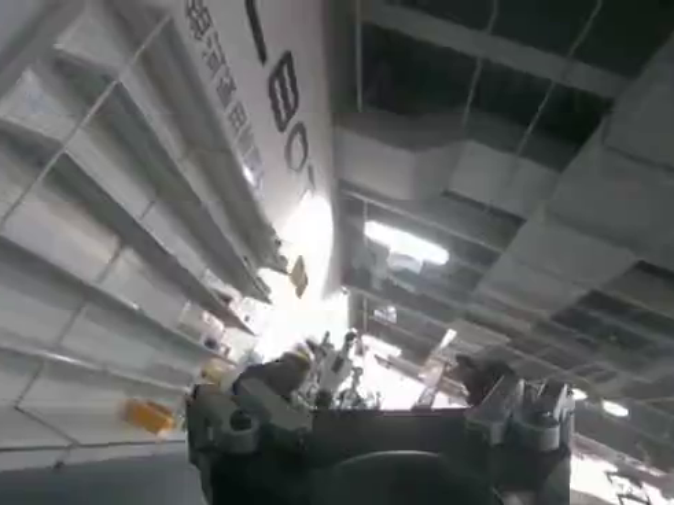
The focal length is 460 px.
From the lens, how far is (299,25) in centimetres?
346.7

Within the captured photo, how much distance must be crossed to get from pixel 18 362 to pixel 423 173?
13.772 ft

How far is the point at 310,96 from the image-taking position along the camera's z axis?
4.196 metres

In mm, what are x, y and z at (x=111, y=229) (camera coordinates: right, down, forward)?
(-1155, -116, 2380)

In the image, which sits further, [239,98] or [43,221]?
[239,98]

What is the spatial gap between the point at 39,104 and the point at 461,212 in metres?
5.065

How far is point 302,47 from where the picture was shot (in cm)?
362.8

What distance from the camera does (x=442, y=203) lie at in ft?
19.780

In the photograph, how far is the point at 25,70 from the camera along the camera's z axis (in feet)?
4.927

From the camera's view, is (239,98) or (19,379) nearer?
(19,379)

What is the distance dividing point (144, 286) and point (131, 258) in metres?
0.272

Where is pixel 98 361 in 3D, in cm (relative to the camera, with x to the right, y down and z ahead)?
(-137.0, 62.7, 264.4)

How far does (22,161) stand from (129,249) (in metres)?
0.965

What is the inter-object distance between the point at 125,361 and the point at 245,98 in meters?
1.877

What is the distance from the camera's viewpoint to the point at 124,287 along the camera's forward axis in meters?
2.659

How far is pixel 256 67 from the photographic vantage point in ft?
10.116

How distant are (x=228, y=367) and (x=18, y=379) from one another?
100.39 inches

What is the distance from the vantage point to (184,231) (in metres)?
3.063

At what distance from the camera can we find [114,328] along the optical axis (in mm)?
2678

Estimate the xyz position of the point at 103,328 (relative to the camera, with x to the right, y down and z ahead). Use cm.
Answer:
(-130.3, 42.6, 257.9)
